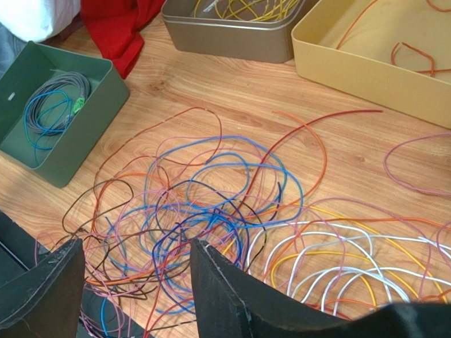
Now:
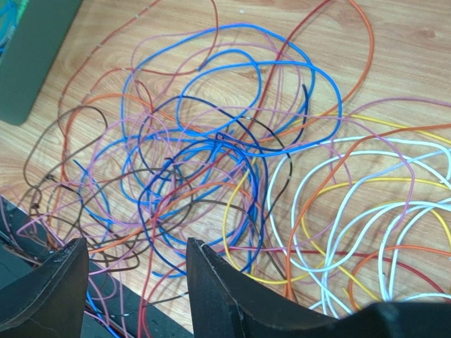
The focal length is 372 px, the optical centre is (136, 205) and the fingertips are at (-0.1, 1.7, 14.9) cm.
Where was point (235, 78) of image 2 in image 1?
[231, 173]
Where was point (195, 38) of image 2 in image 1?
[204, 142]
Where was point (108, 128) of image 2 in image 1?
[133, 197]
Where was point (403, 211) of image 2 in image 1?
[338, 274]
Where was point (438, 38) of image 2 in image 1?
[367, 163]
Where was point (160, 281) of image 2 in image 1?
[160, 316]
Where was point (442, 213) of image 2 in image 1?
[367, 279]
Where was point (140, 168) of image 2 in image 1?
[154, 228]
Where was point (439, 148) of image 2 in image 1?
[364, 233]
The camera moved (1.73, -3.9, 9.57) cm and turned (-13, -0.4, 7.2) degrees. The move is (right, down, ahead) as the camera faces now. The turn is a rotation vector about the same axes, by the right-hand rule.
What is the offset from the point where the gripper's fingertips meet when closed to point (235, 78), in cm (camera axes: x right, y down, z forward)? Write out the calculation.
Match in image 1: (231, 173)
Lens distortion: small
With the camera's turn undone = (231, 173) rotated by (13, 0.4, -7.2) degrees = (228, 72)
Parallax in x = 228 − 235 = -7 px, too small to triangulate
Depth by eye ≈ 30.2 cm
Right of the camera = (x − centre x) × depth / focal length = (235 − 136) × 30.2 / 372 = 8.0 cm
Down from the camera = (y − centre y) × depth / focal length = (78 − 205) × 30.2 / 372 = -10.3 cm
From the fingertips = (right, down, depth) − fingertips = (8.0, -10.3, 30.2) − (-0.1, 1.7, 14.9) = (8.1, -12.0, 15.3) cm
Is that point where the fingertips would close? no
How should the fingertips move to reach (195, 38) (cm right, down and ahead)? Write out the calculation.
Match in image 1: (204, 142)
Lens distortion: small
With the camera's turn undone = (204, 142) rotated by (13, 0.4, -7.2) degrees = (197, 41)
Parallax in y = 41 − 38 = 3 px, too small to triangulate
Depth by eye ≈ 32.6 cm
Right of the camera = (x − centre x) × depth / focal length = (195 − 136) × 32.6 / 372 = 5.2 cm
Down from the camera = (y − centre y) × depth / focal length = (38 − 205) × 32.6 / 372 = -14.6 cm
From the fingertips = (right, down, depth) − fingertips = (5.2, -14.6, 32.6) − (-0.1, 1.7, 14.9) = (5.3, -16.3, 17.7) cm
Is that point where the fingertips would close? no
